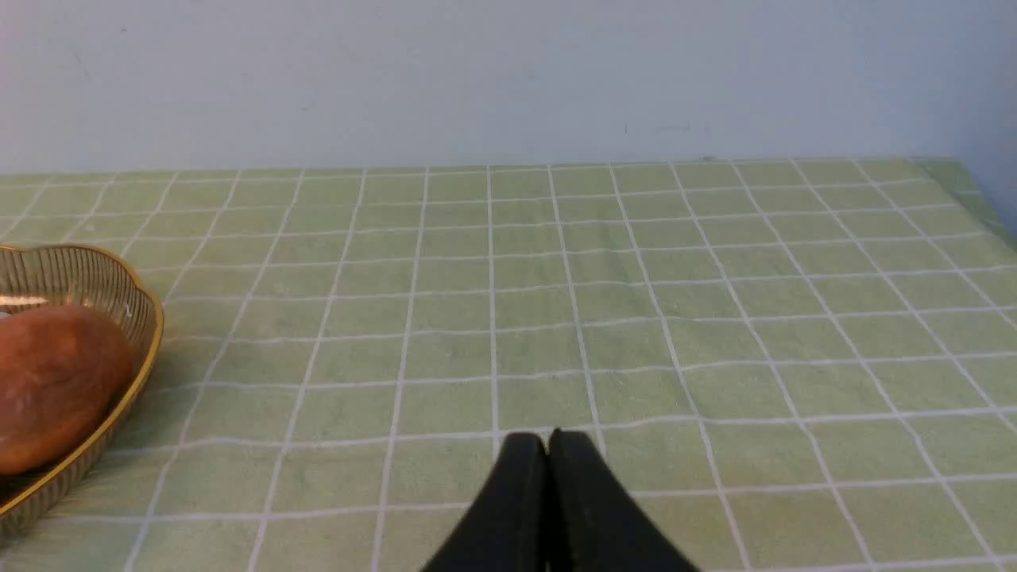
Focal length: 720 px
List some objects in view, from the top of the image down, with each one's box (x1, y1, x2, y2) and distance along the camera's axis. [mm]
- wicker basket: [0, 245, 164, 541]; 368 mm
- reddish-brown potato: [0, 305, 133, 476]; 290 mm

